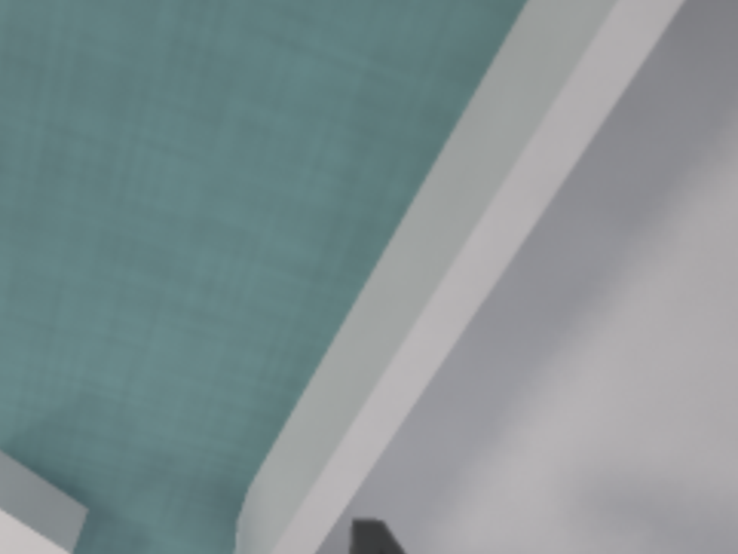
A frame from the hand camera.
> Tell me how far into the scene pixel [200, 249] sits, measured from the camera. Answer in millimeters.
136
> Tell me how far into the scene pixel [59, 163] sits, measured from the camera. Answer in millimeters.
127
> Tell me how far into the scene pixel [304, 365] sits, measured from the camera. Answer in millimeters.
148
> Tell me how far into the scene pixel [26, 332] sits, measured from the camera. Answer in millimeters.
138
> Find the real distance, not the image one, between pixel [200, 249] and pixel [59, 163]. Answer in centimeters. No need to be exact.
3
